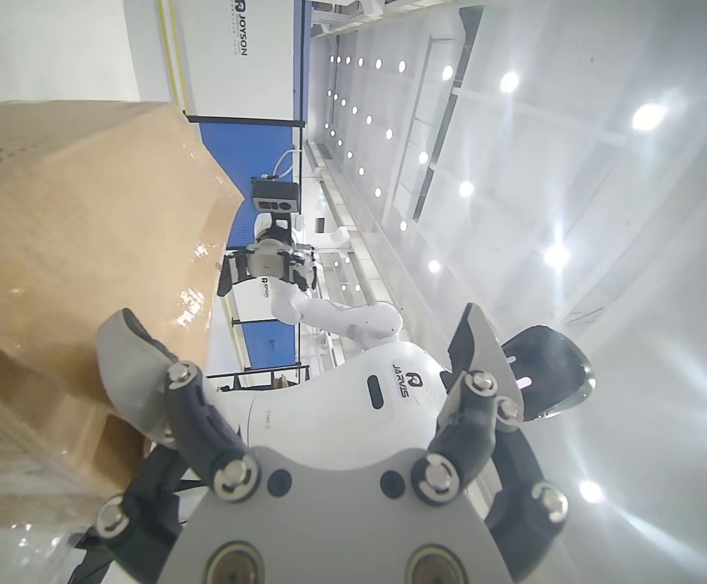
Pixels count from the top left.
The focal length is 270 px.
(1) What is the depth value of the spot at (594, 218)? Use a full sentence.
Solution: The range from the camera to the spot at (594, 218) is 302.3cm.
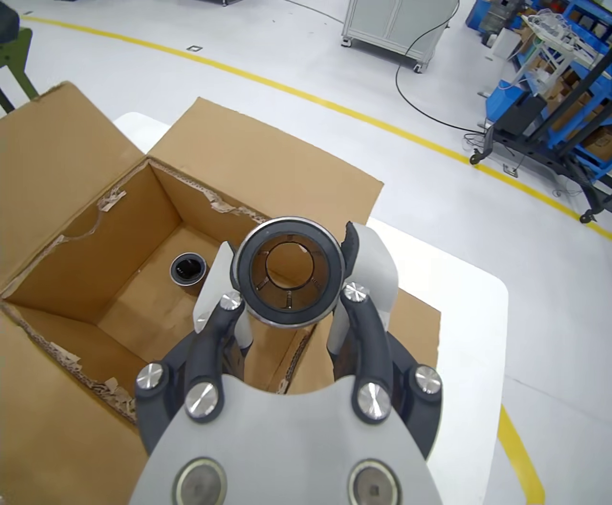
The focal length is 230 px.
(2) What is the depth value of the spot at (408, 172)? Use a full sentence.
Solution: The range from the camera to the spot at (408, 172) is 156.6cm.
